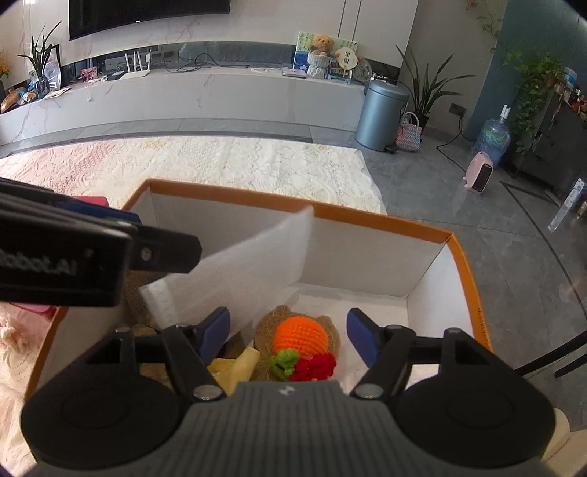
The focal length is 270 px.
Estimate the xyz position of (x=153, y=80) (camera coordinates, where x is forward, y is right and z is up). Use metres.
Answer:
(1.272, -0.818, 1.005)

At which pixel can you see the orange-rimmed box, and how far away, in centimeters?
[463, 266], 20.1 centimeters

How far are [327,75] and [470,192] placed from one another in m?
1.12

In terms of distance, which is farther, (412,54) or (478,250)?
(412,54)

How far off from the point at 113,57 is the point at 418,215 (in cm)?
215.5

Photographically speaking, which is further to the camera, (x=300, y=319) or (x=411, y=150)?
(x=411, y=150)

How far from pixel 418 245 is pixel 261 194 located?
0.484 ft

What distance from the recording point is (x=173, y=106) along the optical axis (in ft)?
4.67

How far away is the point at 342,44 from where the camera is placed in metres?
1.37

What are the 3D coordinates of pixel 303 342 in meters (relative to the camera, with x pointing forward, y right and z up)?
(0.180, 0.010, -0.064)

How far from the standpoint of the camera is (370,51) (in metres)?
1.41

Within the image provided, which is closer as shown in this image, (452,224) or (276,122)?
(452,224)

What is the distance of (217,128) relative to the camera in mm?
1446

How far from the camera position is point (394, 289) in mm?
285

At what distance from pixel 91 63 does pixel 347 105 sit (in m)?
1.88

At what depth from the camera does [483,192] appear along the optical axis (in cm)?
140.4

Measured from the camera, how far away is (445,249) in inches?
8.96

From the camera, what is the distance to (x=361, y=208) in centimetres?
40.5

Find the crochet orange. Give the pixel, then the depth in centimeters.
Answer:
(301, 336), 18.2 centimeters
